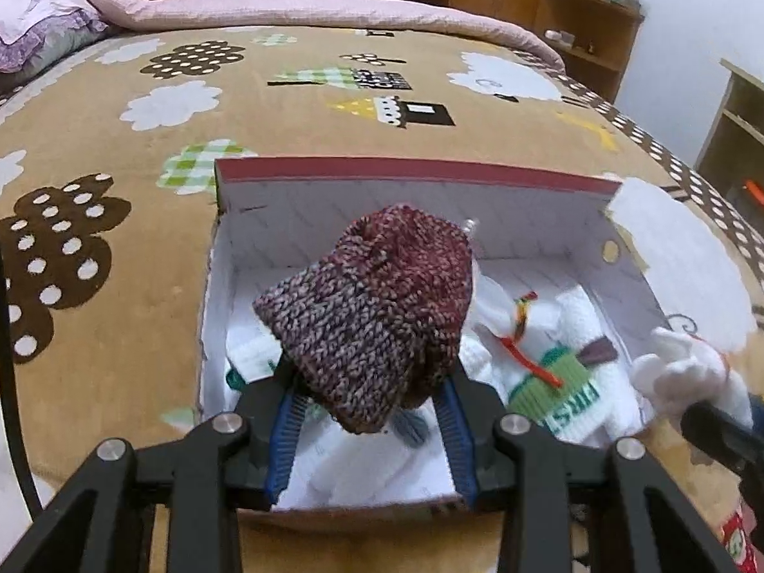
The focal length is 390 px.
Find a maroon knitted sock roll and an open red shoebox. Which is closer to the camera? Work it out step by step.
Maroon knitted sock roll: pixel (374, 315), depth ≈ 9.1 cm
Open red shoebox: pixel (416, 179), depth ≈ 22.6 cm
Comparison: 9.1 < 22.6
Closer: maroon knitted sock roll
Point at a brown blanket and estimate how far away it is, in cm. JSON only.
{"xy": [125, 167], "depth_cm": 37.2}
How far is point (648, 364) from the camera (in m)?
0.13
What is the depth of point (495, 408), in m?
0.08
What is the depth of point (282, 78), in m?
0.60
